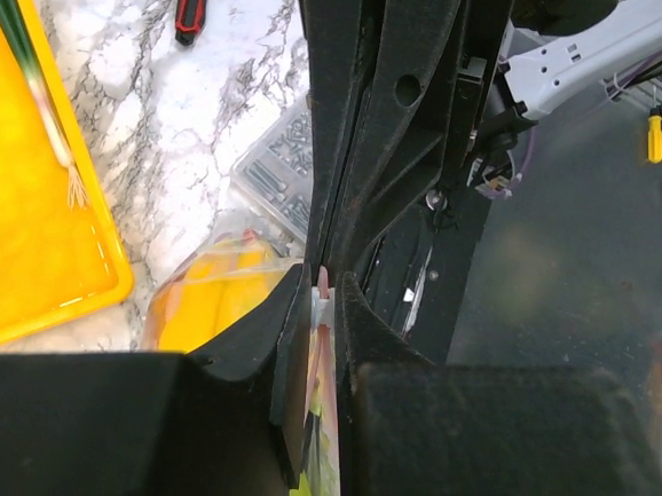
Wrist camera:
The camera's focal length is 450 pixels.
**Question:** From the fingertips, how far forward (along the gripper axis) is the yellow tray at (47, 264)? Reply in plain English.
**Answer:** 161 mm or so.

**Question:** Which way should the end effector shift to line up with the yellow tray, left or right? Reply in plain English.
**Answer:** I'm going with left.

